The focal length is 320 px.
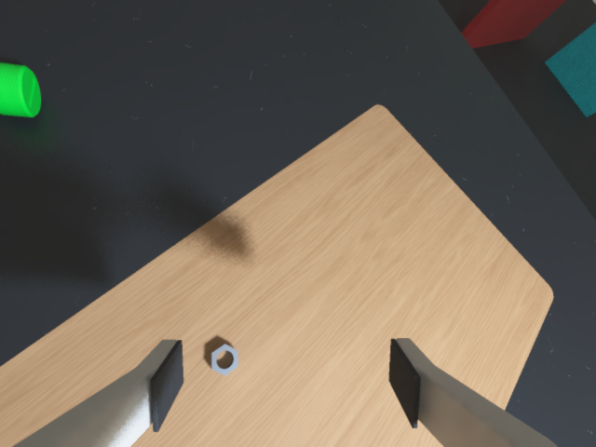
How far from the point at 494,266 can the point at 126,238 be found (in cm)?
39.2

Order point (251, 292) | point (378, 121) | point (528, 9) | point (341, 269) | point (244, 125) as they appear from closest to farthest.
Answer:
point (251, 292) → point (341, 269) → point (244, 125) → point (378, 121) → point (528, 9)

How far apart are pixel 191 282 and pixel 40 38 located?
0.264 meters

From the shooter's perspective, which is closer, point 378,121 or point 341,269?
point 341,269

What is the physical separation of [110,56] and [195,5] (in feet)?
0.406

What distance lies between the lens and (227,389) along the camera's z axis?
0.240 metres

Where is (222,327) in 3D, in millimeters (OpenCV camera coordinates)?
(-61, 84, 254)

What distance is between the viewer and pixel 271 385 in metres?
0.251

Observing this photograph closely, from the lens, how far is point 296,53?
1.277 ft

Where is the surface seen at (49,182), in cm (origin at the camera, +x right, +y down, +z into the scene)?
(-19.6, -3.3, 24.9)

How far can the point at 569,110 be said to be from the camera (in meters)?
2.173

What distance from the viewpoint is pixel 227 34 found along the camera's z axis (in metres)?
0.363

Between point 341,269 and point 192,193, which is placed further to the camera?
point 341,269

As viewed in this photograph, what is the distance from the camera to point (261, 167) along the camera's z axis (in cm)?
31.7

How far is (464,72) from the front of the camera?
49.7cm

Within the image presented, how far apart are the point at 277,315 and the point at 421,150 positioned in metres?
0.278

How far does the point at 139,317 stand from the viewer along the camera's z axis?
9.35 inches
